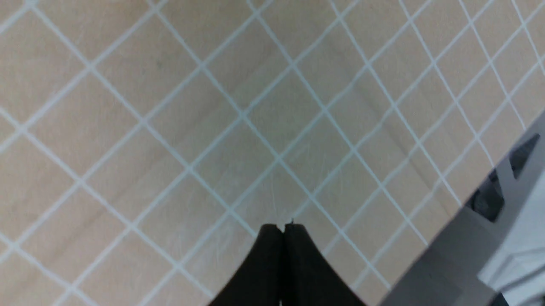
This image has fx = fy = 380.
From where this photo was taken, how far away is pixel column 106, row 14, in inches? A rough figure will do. 8
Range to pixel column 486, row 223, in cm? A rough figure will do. 37
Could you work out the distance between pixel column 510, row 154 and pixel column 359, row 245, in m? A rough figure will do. 0.19
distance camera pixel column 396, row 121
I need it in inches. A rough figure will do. 12
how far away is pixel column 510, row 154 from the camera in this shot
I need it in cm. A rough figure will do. 37
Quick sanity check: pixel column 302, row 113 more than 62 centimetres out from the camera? No
